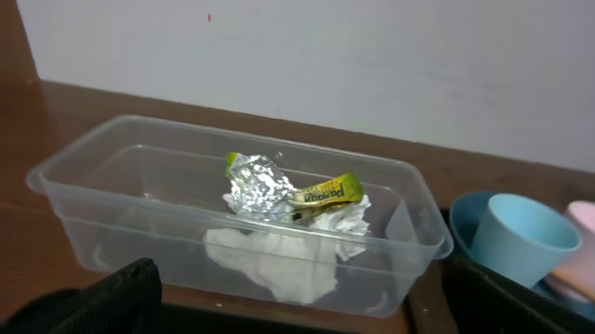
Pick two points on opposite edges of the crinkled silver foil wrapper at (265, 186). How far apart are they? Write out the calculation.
Real size: about 6.8 cm
Edges: (231, 184), (295, 189)
Size in the image = sqrt((295 - 231)^2 + (189 - 184)^2) = 64 px
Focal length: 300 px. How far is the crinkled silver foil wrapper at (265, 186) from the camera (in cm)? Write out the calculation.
Depth = focal length * real size / size in the image = 300 * 6.8 / 64 = 31.9 cm
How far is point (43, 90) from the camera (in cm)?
55.5
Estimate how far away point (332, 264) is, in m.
0.232
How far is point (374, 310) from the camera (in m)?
0.260
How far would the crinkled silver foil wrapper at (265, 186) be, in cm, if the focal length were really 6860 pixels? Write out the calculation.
Depth = focal length * real size / size in the image = 6860 * 6.8 / 64 = 728.9 cm
